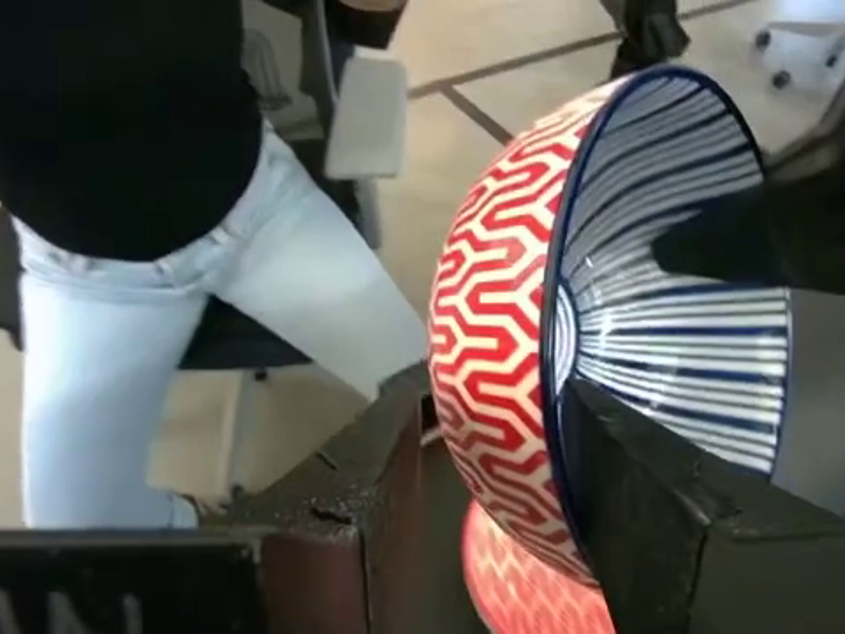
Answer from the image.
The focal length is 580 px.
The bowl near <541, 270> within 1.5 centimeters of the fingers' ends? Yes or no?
no
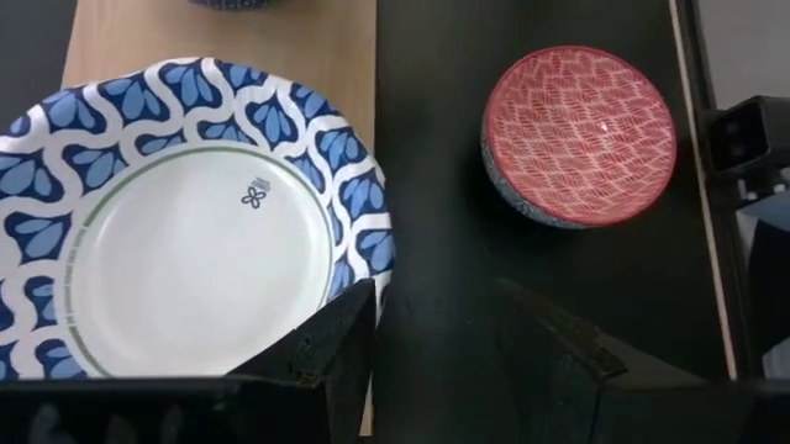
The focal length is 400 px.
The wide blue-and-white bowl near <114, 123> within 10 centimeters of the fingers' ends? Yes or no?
no
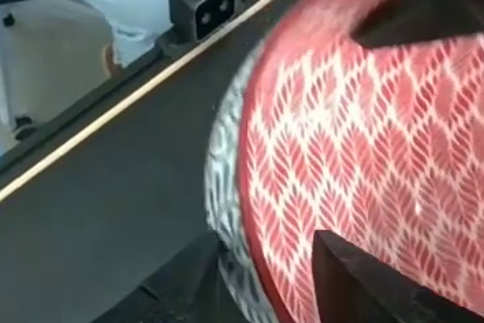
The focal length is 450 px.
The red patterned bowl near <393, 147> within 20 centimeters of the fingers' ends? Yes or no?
yes
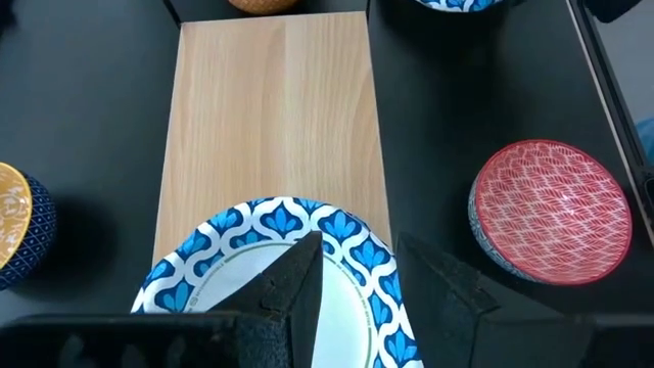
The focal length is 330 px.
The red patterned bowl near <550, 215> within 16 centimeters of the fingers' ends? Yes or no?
no
